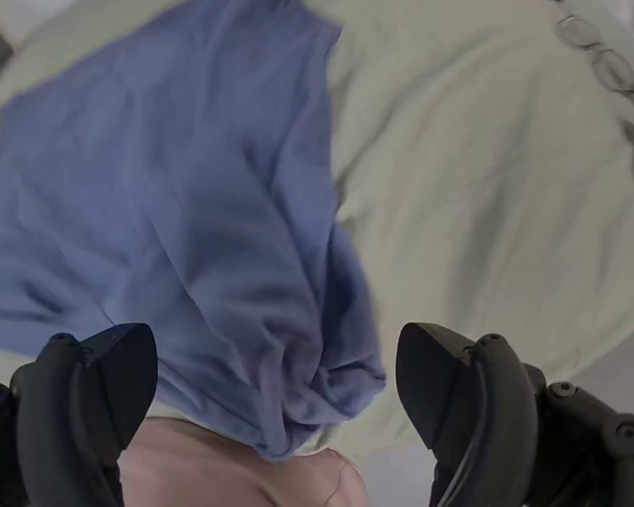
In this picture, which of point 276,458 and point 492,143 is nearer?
point 276,458

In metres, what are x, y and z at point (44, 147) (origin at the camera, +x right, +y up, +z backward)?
(-0.350, 0.121, -0.252)

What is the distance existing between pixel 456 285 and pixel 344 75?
18.8 cm

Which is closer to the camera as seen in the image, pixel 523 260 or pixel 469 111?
pixel 523 260

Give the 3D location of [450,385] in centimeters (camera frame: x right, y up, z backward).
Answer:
(4.3, -4.3, -8.5)

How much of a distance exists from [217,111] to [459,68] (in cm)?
22.4

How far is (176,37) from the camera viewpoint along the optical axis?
0.276m

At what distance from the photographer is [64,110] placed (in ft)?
0.893

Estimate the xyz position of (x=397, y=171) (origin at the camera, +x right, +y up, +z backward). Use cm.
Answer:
(5.5, 5.3, -19.1)

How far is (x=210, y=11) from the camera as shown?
0.249 meters

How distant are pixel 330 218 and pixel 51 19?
137.4 cm

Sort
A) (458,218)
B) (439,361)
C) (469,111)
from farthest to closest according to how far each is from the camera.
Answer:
1. (469,111)
2. (458,218)
3. (439,361)

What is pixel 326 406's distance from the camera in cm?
15.3

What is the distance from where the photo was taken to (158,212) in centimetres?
20.0

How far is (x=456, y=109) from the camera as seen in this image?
0.657 ft

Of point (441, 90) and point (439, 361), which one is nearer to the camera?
point (439, 361)

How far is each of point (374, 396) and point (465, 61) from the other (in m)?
0.279

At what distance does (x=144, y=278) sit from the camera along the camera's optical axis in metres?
0.194

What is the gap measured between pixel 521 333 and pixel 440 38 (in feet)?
0.881

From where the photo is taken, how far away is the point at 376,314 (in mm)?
167

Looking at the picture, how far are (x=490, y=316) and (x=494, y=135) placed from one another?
13.2 centimetres

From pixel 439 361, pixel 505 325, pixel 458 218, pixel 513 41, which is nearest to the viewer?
pixel 439 361

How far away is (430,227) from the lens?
17.7cm
